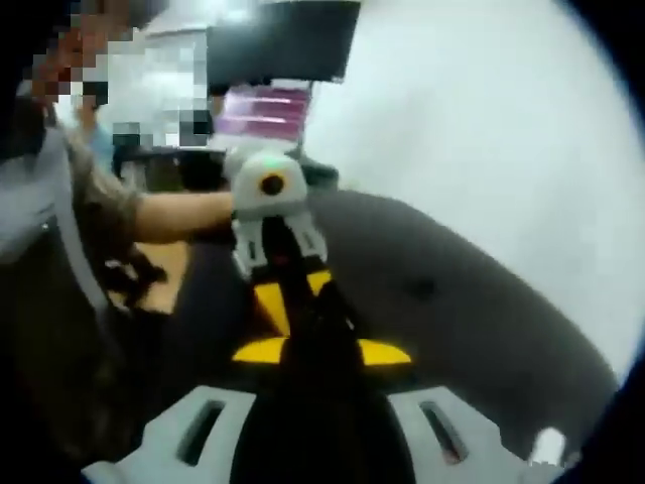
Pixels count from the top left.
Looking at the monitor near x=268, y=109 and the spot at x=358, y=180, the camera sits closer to the monitor near x=268, y=109.
